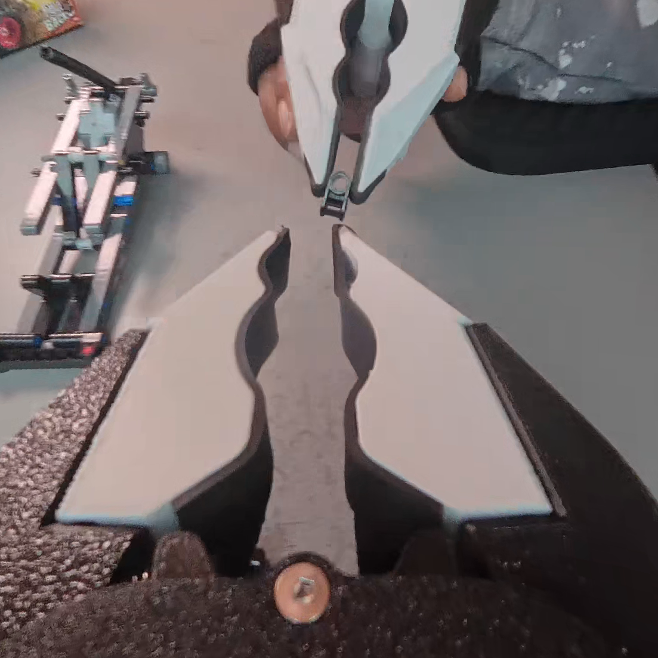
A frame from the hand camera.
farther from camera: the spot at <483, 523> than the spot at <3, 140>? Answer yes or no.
no
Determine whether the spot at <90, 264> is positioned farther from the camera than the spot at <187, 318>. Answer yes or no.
yes
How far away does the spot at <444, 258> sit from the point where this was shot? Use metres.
0.278 m
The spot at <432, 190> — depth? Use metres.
0.311 m
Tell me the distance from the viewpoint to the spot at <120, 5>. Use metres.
0.482 m
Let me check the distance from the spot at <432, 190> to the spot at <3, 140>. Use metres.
0.320 m
